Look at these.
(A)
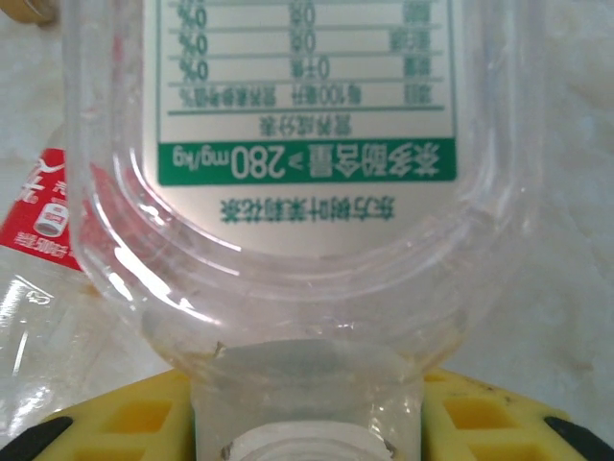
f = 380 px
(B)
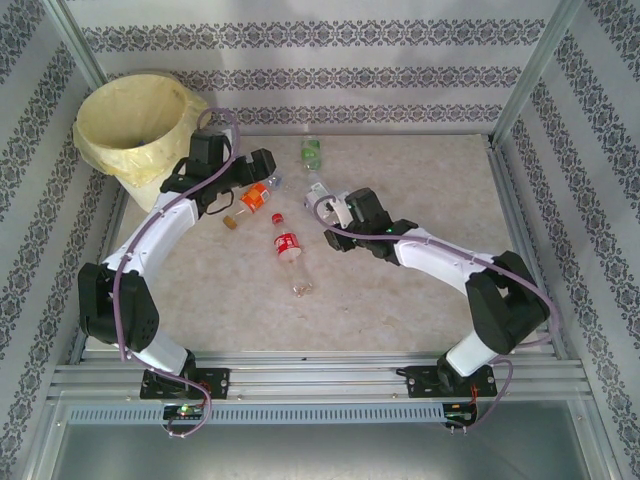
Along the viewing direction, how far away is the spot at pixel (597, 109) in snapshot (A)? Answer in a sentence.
I'd say 9.0 inches.
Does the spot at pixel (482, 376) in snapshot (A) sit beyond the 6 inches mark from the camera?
yes
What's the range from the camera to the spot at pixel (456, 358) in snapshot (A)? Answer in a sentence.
It's 7.4 inches away.
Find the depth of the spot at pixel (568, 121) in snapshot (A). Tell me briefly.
9.0 inches or so.
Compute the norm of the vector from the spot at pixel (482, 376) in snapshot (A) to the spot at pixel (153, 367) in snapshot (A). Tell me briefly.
~6.5 inches
